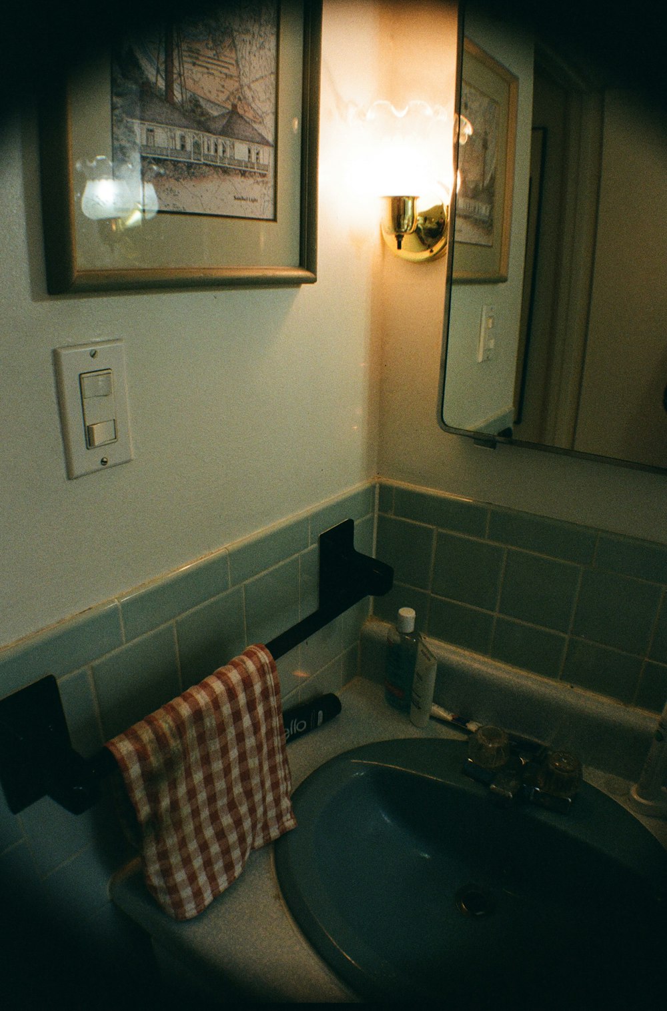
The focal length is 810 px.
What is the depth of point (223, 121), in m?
0.768
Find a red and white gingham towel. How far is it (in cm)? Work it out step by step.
Position in the image: (209, 781)
Endpoints: (171, 915), (249, 646)
Apparent size = √((249 − 171)² + (915 − 646)²) = 280 px
Actual size ≈ 28.4 cm
Depth = focal length × actual size ÷ apparent size = 810 × 28.4 ÷ 280 = 82.2 cm
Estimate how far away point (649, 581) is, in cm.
94.0
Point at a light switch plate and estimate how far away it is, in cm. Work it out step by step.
Position in the image: (74, 405)
Endpoints: (88, 344), (94, 471)
Apparent size = √((94 − 88)² + (471 − 344)²) = 127 px
Actual size ≈ 11.3 cm
Depth = focal length × actual size ÷ apparent size = 810 × 11.3 ÷ 127 = 72.1 cm
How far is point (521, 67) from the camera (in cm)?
88.4
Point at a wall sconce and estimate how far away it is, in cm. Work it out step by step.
Position in the image: (410, 175)
Endpoints: (390, 102), (423, 260)
Apparent size = √((423 − 390)² + (260 − 102)²) = 161 px
Actual size ≈ 19.3 cm
Depth = focal length × actual size ÷ apparent size = 810 × 19.3 ÷ 161 = 97.1 cm
